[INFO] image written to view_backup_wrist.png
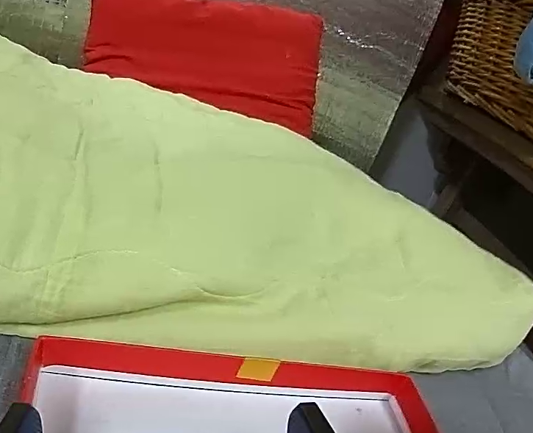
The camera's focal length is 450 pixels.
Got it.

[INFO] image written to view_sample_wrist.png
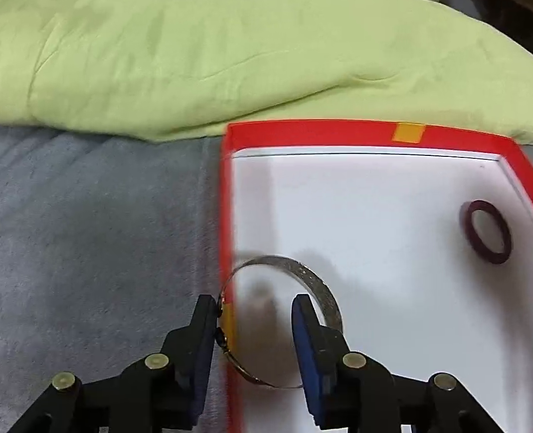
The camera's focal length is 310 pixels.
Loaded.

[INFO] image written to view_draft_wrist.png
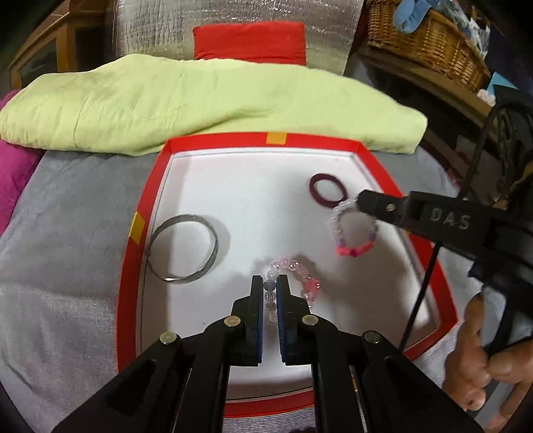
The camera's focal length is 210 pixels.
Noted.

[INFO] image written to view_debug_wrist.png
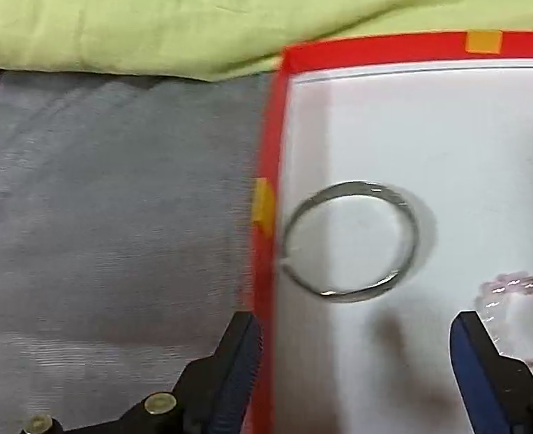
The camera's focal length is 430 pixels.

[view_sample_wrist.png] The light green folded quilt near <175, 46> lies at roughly 195 millimeters from the camera.
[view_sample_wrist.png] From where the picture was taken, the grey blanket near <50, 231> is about 173 millimeters away.
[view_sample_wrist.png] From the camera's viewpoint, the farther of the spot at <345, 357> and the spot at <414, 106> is the spot at <414, 106>.
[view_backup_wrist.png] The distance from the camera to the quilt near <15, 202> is 250 millimeters.
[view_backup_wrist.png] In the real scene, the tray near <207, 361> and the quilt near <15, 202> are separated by 156 millimeters, point to point.
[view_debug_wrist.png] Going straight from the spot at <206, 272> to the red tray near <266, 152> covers 66 millimeters.
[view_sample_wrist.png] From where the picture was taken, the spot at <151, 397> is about 64 millimeters away.
